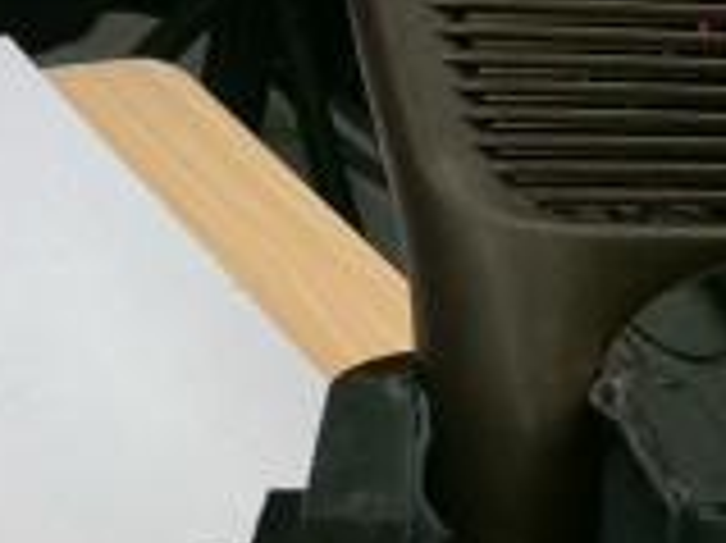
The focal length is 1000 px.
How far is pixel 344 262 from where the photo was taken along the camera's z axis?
0.471 meters

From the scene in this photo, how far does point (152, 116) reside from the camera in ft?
1.721

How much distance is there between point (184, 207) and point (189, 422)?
145mm

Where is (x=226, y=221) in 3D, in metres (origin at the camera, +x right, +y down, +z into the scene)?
(-0.062, -0.022, 0.470)

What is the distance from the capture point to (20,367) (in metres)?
0.352

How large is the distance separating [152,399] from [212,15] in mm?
1161

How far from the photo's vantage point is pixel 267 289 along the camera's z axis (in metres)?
0.436

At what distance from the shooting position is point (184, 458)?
1.109 feet

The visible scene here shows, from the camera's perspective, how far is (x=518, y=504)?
87mm

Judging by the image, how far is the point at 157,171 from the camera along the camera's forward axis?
1.595ft

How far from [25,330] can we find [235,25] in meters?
1.148

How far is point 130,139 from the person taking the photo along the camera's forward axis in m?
0.501

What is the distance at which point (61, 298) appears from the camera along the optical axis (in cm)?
38.3

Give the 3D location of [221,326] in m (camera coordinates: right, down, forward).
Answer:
(-0.055, 0.022, 0.394)

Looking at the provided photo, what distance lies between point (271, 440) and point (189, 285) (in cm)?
8.4

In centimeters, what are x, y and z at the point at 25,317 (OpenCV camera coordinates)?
(-12.3, 1.7, 37.1)

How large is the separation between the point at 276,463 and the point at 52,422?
7.6 cm
